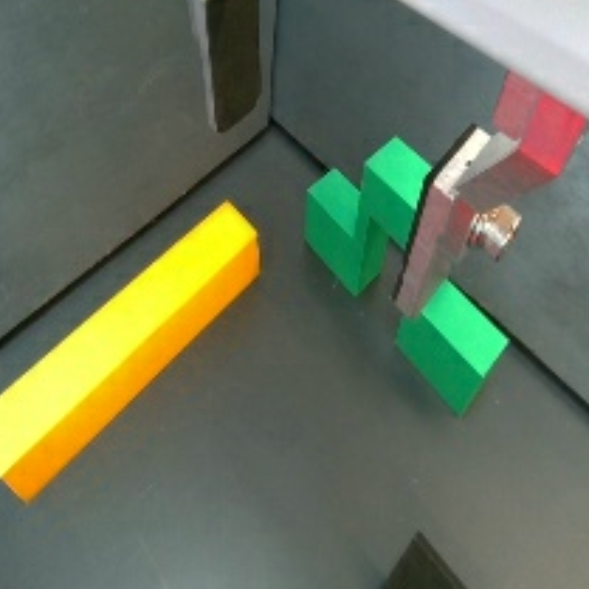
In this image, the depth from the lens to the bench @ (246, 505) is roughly 278 mm.
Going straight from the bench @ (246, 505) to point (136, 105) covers 254 mm.
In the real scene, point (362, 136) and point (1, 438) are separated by 313 mm, point to point.
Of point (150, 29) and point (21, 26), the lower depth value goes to point (21, 26).
